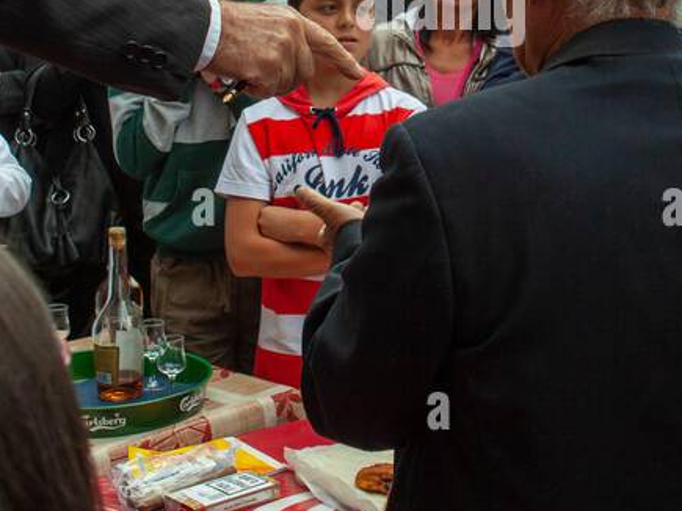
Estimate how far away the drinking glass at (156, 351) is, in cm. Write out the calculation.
Edges: (154, 317), (155, 377)
Real size ≈ 14.8 cm
Size in the image = √((155 − 154)² + (377 − 317)²) = 60 px
Focal length ≈ 1290 px
Depth = focal length × real size / size in the image = 1290 × 14.8 / 60 = 318.2 cm
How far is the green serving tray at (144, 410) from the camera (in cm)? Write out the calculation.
Edges: (73, 386), (214, 371)
Real size ≈ 33.0 cm
Size in the image = √((214 − 73)² + (386 − 371)²) = 142 px
Depth = focal length × real size / size in the image = 1290 × 33.0 / 142 = 299.8 cm
